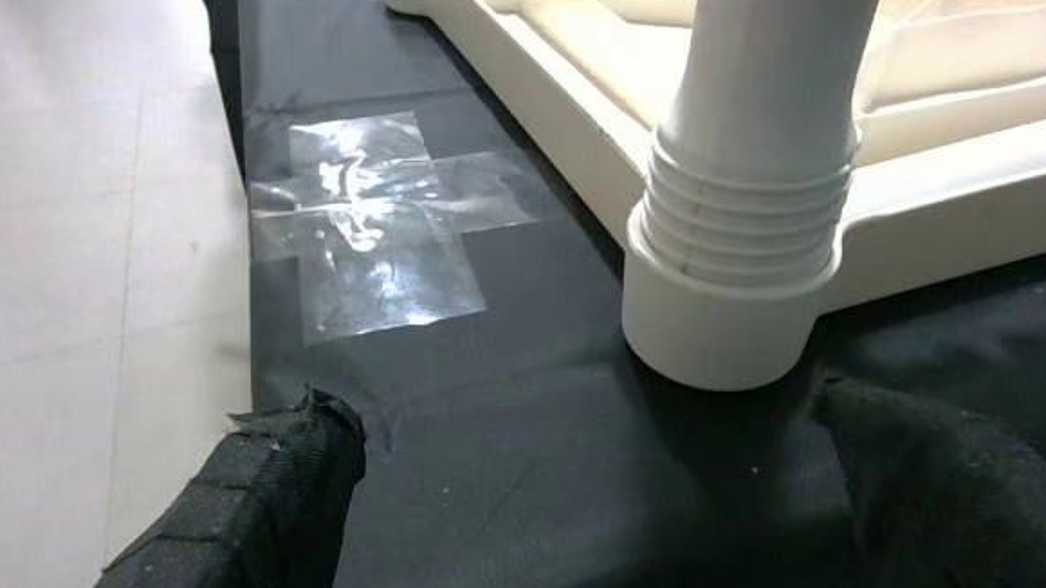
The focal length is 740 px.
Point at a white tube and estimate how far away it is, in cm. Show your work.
Position in the image: (733, 258)
Edges: (661, 126), (852, 161)
Span in pixels = √((852 - 661)² + (161 - 126)²) = 194 px
Physical span ≈ 4.4 cm
Depth = focal length × physical span / span in pixels = 740 × 4.4 / 194 = 16.8 cm
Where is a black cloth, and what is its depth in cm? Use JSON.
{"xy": [601, 578], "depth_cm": 15.8}
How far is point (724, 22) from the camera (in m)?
0.151
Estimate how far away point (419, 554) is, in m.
0.159
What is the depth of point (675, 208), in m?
0.175
